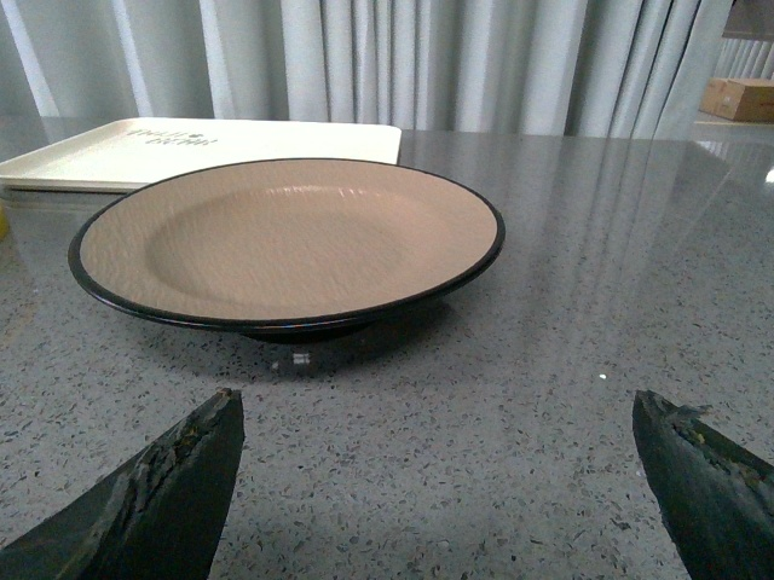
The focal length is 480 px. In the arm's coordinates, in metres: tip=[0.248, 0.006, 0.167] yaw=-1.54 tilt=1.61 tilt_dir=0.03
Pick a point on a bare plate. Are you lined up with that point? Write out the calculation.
Bare plate: at (292, 236)
Where the gripper would land if it went straight down: below the image
Gap right in the image ≈ -0.070 m
Gap up in the image ≈ 0.212 m
Image right, in the arm's axes = (cos(yaw), sin(yaw)) = (cos(-1.54), sin(-1.54)) = (0.031, -1.000)
Image up, in the arm's axes = (-sin(yaw), cos(yaw)) = (1.000, 0.031)
Move = gap right × image right + gap up × image up = -0.070 × (0.031, -1.000) + 0.212 × (1.000, 0.031) = (0.210, 0.077) m
New position = tip + move = (0.248, 0.006) + (0.210, 0.077) = (0.458, 0.083) m
Distance to move = √(0.210² + 0.077²) = 0.224 m
Lined up (within 0.02 m)? 0.224 ≥ 0.02, so no
